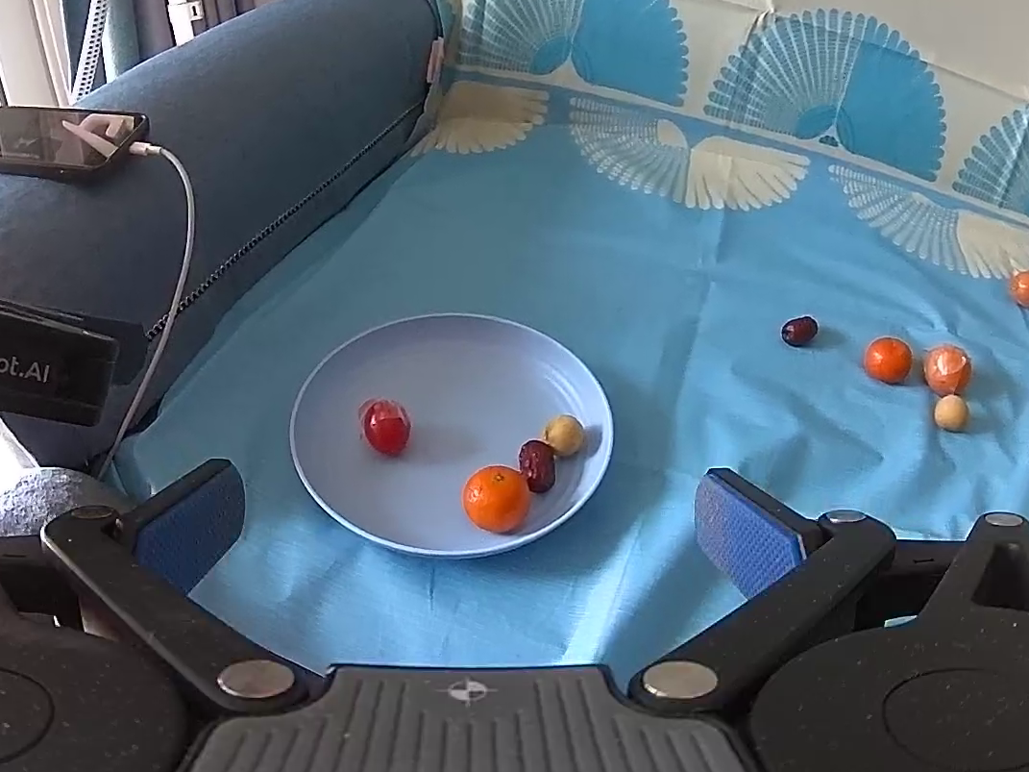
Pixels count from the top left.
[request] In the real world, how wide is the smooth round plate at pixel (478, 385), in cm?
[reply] Best guess: 20 centimetres.
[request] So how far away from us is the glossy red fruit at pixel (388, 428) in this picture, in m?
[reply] Looks like 0.43 metres.
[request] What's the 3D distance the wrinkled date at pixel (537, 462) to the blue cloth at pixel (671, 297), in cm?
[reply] It's about 22 centimetres.
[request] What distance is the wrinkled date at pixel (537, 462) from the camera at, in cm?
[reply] The camera is 42 centimetres from the wrinkled date at pixel (537, 462).
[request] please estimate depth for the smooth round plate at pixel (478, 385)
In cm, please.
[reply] Somewhere near 49 centimetres.
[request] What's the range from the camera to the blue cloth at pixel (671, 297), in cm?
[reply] I'd say 57 centimetres.
